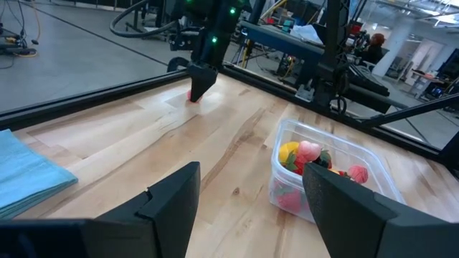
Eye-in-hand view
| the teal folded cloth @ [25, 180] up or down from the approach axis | Down |
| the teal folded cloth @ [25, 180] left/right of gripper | Left |
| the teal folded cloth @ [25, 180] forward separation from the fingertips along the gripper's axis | 110 mm |
